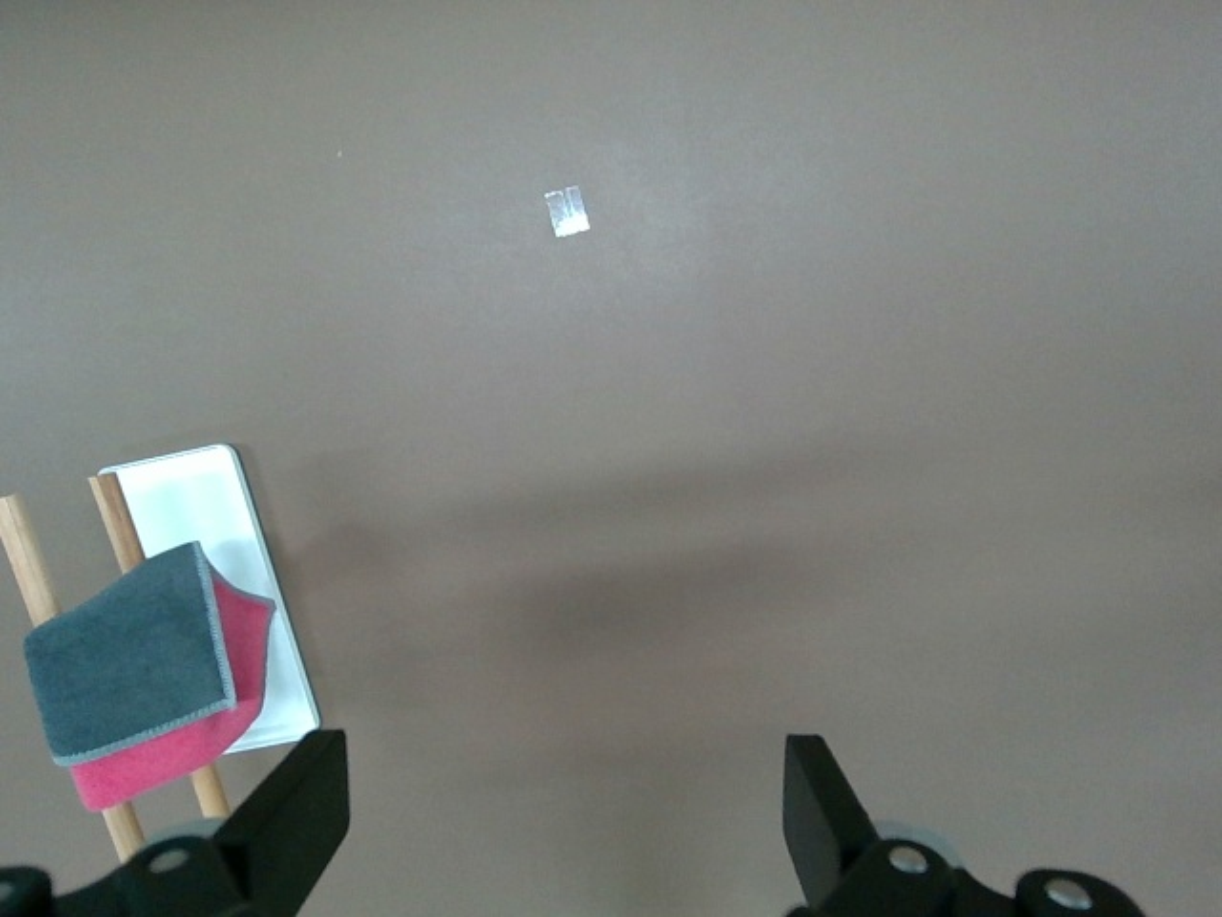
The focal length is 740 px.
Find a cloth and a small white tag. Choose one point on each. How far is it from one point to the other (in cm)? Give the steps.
Cloth: pixel (138, 669), depth ≈ 44.7 cm
Small white tag: pixel (566, 213), depth ≈ 50.1 cm
Gap across the image ≈ 39.2 cm
Depth gap = 50.1 − 44.7 = 5.4 cm
Total distance = √(gap across the image² + depth gap²) = √(39.2² + 5.4²) = 39.6 cm
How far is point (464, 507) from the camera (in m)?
0.543
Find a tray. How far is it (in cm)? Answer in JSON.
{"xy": [182, 503], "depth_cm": 54.8}
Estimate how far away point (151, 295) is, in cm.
51.8
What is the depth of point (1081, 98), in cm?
47.9
